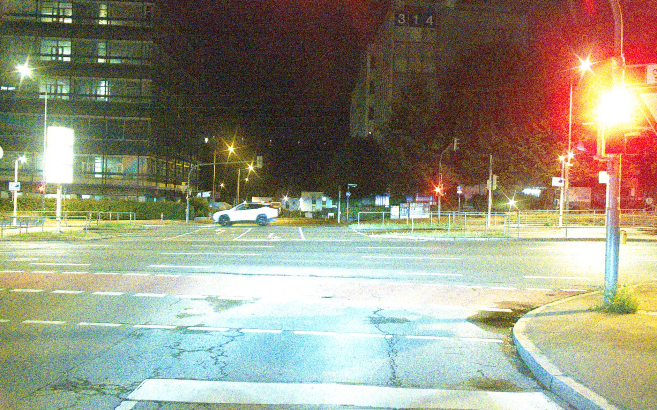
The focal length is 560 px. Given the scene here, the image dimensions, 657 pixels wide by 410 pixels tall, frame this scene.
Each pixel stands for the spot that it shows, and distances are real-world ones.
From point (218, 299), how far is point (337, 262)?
6.55 m

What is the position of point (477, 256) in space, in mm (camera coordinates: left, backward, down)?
(-4592, -17326, 1515)

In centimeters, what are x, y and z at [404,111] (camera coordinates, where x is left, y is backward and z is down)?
(-713, -5298, -839)

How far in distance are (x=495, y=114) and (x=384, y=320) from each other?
51.1 metres

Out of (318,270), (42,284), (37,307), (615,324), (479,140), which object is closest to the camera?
(615,324)

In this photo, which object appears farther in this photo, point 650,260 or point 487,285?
point 650,260

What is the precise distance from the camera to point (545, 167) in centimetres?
5006

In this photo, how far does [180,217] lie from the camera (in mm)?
56660

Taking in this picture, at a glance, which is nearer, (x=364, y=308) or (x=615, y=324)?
(x=615, y=324)

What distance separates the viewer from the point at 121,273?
12247 mm

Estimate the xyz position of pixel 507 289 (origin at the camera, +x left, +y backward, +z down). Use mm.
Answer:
(-3538, -11088, 1600)

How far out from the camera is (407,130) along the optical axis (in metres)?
54.1

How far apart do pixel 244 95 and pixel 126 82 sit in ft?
119

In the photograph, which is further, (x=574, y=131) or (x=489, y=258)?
(x=574, y=131)

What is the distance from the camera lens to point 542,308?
8911 mm

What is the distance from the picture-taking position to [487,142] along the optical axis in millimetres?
62295

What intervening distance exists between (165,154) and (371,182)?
23701 mm

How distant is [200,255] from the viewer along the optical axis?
54.5 ft

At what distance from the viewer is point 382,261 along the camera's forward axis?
15824mm

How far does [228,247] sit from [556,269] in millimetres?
10726

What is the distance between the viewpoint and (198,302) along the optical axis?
28.9 feet

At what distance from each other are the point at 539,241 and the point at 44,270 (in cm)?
1770

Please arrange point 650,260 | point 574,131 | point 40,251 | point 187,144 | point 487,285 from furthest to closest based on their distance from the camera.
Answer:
1. point 187,144
2. point 574,131
3. point 40,251
4. point 650,260
5. point 487,285
